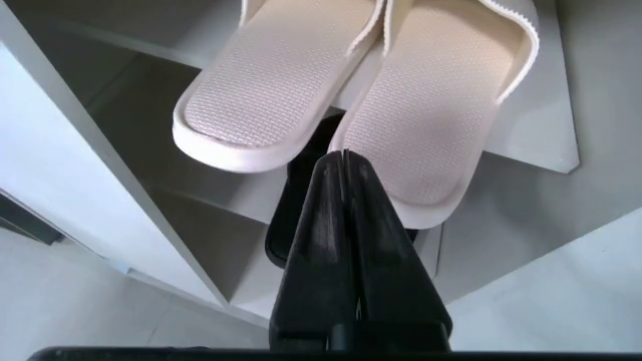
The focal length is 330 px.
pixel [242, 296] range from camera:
0.601 metres
